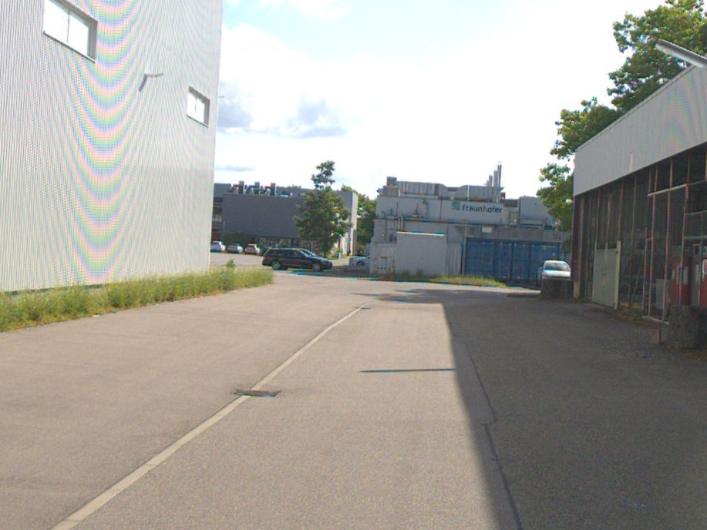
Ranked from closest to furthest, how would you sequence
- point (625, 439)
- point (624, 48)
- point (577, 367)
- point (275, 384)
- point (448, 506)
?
point (448, 506)
point (625, 439)
point (275, 384)
point (577, 367)
point (624, 48)

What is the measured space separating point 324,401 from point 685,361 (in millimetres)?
8140

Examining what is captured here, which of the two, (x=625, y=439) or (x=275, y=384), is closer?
(x=625, y=439)

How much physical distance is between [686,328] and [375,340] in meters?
5.62

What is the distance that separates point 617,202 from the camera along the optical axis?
39484 mm

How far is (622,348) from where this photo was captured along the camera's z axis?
71.7 feet

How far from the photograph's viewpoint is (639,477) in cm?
862

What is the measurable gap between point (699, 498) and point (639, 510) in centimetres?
60

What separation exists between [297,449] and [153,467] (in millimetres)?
1344

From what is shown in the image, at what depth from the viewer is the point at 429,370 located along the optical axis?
1688 centimetres

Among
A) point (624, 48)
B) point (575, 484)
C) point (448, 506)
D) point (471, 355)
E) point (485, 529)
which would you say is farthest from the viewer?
point (624, 48)

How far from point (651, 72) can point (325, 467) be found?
46938 mm

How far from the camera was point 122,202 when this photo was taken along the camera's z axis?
116 feet

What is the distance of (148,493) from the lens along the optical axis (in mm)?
8180

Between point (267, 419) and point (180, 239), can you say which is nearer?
point (267, 419)

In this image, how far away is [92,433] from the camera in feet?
34.4

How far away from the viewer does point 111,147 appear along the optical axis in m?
34.0

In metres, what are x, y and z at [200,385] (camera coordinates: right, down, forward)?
(-1.76, 1.32, 14.46)

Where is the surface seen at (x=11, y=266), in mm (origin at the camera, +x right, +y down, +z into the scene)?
(-7128, 14, 26530)

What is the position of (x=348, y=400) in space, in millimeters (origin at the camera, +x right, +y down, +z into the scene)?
(-56, 1395, 13490)

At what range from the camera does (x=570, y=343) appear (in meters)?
22.9

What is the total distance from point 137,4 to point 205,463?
2846 centimetres

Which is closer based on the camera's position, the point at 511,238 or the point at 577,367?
the point at 577,367
